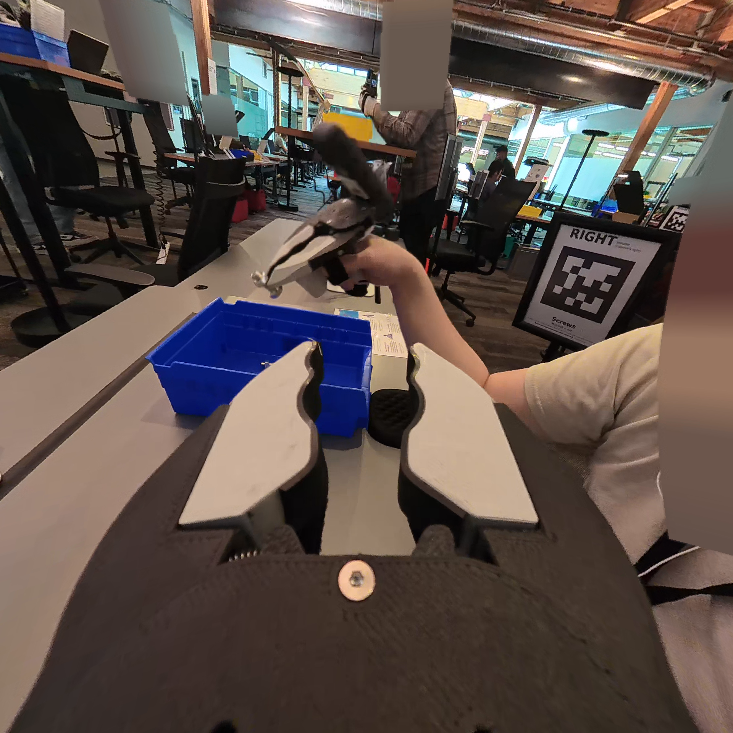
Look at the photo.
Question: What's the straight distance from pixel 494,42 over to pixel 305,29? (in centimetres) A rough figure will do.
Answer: 282

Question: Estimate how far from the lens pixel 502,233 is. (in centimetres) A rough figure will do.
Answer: 219

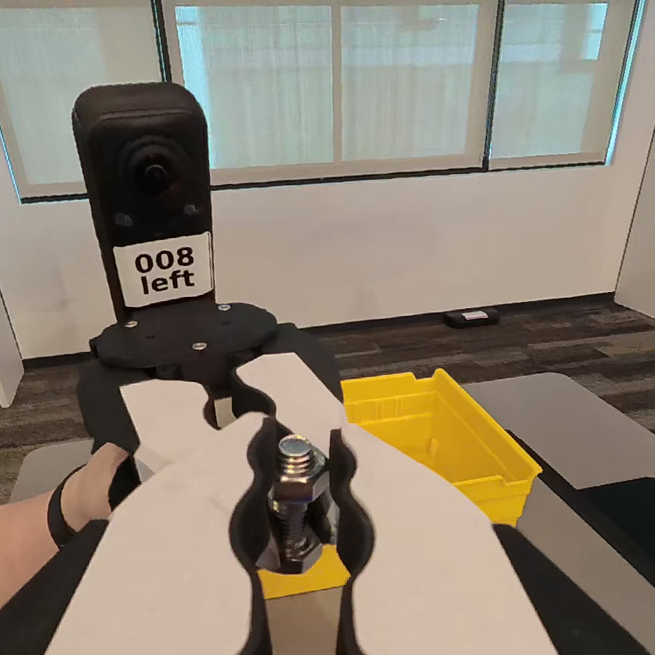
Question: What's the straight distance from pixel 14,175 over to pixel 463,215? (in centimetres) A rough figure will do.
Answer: 214

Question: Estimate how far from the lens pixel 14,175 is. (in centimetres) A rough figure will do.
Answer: 264

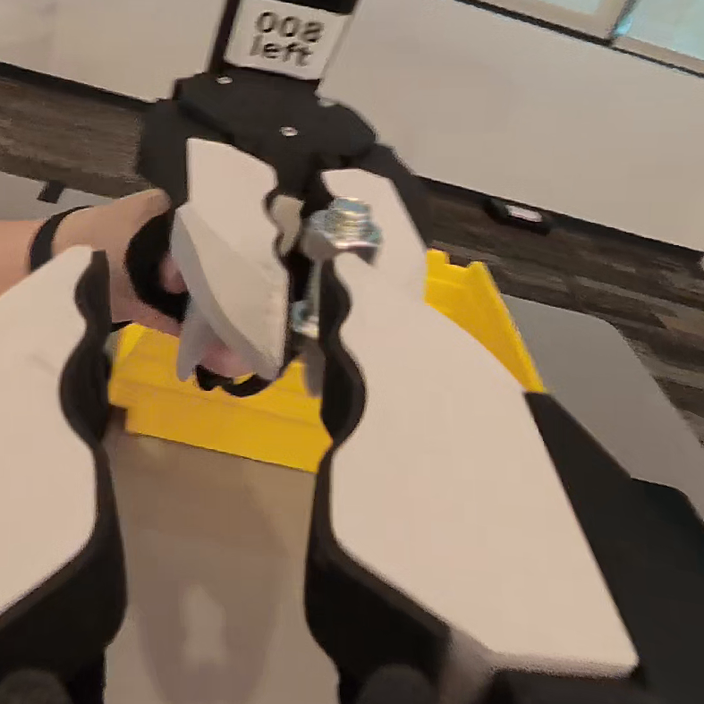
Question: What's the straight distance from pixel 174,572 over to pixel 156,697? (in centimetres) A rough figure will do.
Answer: 7

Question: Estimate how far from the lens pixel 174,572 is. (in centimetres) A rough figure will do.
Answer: 43

